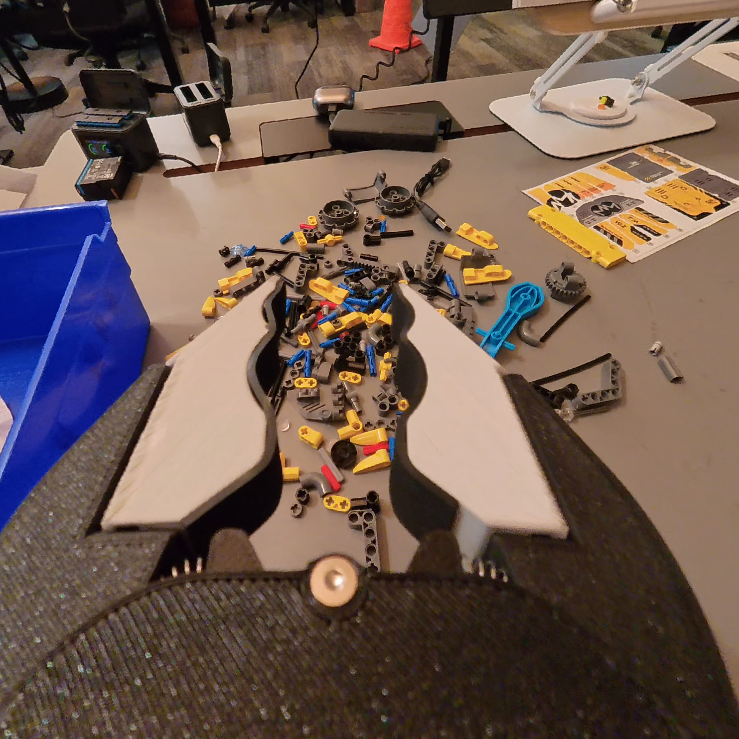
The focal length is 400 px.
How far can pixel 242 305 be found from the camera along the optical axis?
113 mm

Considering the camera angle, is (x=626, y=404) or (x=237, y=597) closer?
(x=237, y=597)

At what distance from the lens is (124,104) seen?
42.2 cm

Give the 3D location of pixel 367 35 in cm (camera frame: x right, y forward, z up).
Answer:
(-1.5, 284.2, 257.9)

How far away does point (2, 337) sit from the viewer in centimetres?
28.8

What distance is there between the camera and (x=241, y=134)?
0.49 metres

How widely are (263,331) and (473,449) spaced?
59 mm

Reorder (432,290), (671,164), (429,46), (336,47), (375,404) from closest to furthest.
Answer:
1. (375,404)
2. (432,290)
3. (671,164)
4. (429,46)
5. (336,47)

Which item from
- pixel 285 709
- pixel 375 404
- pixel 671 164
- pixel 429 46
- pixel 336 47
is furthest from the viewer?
pixel 336 47

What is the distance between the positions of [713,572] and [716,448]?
7.4 cm

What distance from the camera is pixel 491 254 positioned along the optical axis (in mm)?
344

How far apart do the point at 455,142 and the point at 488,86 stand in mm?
178

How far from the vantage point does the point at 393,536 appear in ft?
0.75

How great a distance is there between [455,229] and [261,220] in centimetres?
19.1

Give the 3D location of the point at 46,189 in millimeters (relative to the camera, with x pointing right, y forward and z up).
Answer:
(-371, 415, 207)

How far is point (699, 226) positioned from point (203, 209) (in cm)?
47.6

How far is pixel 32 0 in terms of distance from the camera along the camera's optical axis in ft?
3.61

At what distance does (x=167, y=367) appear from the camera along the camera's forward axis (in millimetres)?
91

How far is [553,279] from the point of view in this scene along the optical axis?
0.32 meters

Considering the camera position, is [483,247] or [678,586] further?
[483,247]

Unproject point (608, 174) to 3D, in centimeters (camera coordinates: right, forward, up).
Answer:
(25.2, 42.6, 21.0)

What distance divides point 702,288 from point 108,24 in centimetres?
180.7
